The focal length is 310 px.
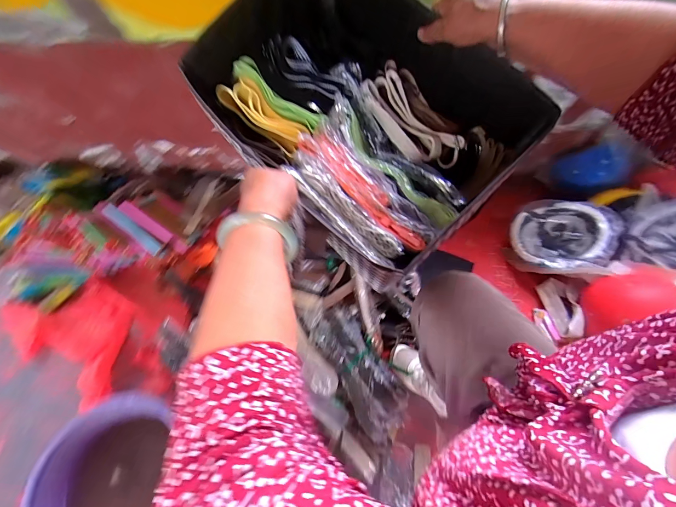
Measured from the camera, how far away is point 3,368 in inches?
32.69

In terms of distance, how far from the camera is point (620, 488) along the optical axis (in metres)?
0.134

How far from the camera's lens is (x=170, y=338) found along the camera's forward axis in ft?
2.589

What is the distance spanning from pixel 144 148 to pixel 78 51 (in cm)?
33.3

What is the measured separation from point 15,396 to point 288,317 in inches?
39.15

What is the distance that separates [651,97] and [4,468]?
1317mm

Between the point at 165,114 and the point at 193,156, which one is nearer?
the point at 165,114

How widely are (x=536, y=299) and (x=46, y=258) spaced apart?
1.432 metres

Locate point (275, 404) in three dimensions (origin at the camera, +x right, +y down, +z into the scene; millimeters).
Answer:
(-39, 95, 191)

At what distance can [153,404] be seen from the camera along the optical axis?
27.72 inches

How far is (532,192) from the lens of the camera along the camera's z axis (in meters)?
1.034

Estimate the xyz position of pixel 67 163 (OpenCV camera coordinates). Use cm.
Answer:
(-110.6, -36.9, 124.8)

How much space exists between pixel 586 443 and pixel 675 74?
0.326 m

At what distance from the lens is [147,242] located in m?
0.934

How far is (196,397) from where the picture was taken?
0.191 meters

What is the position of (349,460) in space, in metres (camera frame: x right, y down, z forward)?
(0.026, 0.459, 0.676)

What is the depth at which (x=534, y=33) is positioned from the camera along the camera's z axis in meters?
0.339

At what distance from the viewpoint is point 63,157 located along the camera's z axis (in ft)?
4.023

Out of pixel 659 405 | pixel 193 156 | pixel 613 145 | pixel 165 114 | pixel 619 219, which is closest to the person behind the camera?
pixel 659 405

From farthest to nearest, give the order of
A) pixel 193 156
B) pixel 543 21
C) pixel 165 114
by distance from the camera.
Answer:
pixel 193 156, pixel 165 114, pixel 543 21

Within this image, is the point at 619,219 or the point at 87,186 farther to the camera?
the point at 87,186

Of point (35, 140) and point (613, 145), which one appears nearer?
point (613, 145)

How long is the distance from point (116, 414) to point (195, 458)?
2.307 ft
